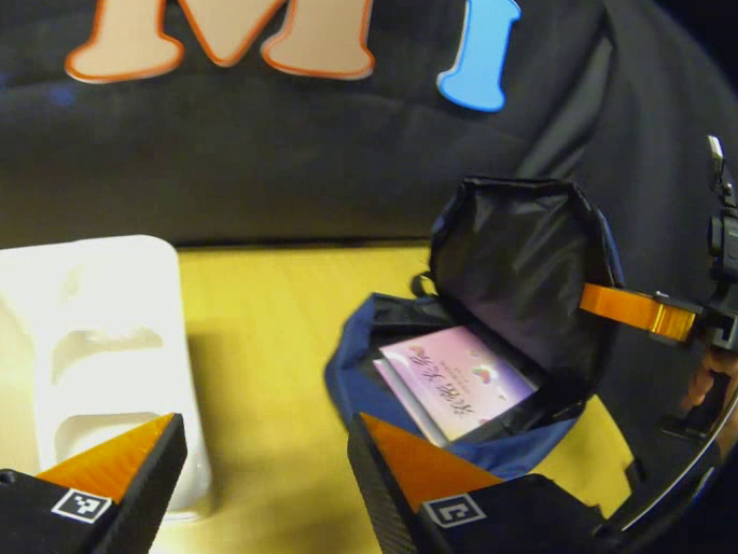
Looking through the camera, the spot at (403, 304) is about 501 mm away.
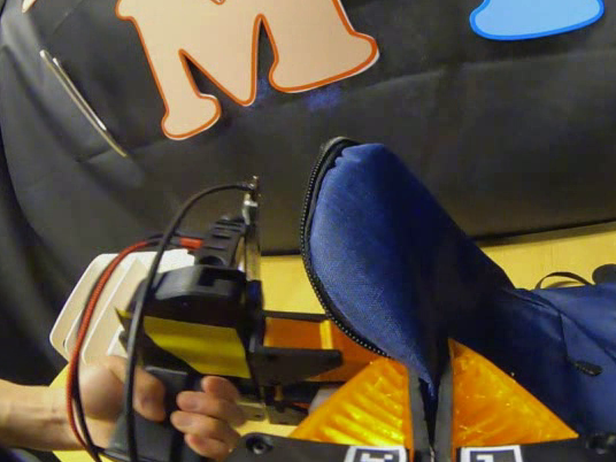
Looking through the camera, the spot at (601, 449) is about 52 mm away.
